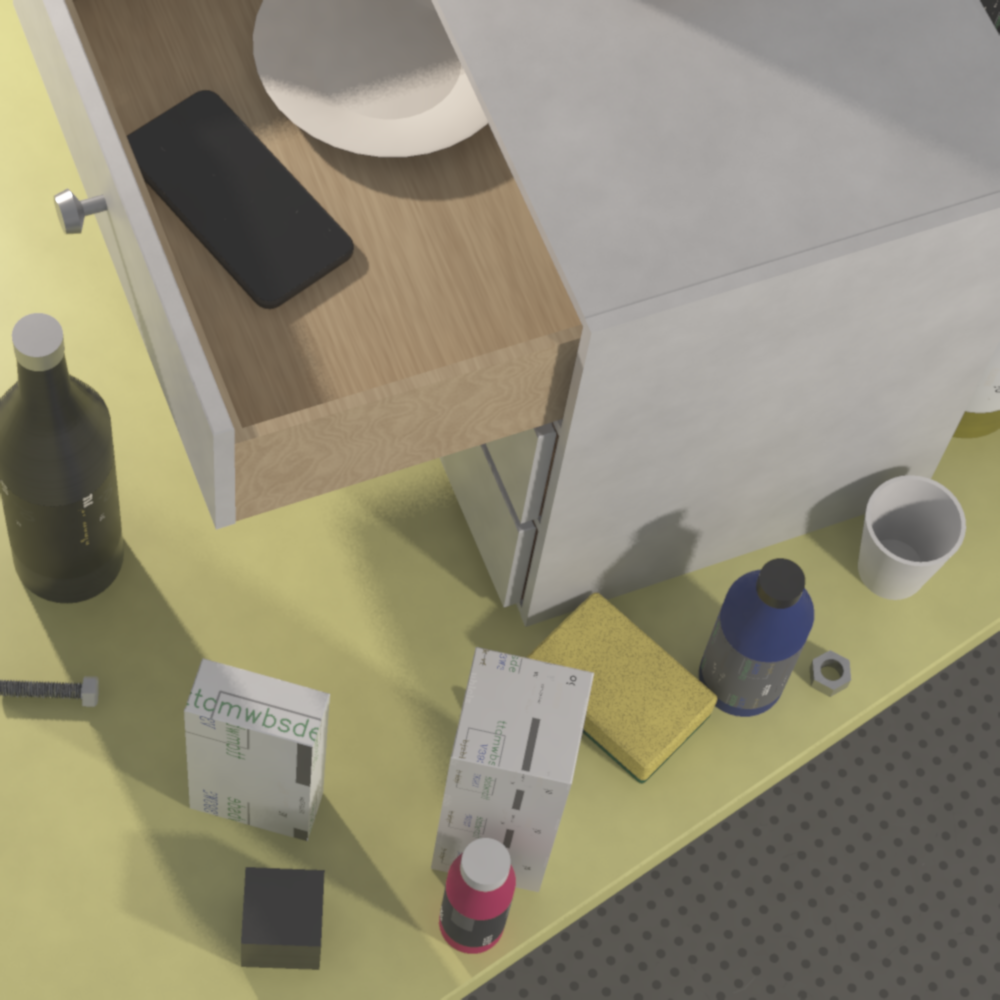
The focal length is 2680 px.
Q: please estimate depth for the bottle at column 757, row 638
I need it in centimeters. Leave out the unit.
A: 173
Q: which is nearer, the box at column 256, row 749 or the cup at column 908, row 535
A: box
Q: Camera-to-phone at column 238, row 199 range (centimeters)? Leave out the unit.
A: 165
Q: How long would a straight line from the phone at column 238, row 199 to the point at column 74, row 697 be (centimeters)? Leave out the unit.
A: 37
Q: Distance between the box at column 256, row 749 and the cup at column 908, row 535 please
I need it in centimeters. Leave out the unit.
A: 52
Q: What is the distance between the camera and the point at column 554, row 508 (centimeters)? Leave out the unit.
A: 169
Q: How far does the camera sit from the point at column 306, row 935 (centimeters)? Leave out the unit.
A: 169
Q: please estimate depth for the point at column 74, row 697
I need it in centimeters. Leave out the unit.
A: 179
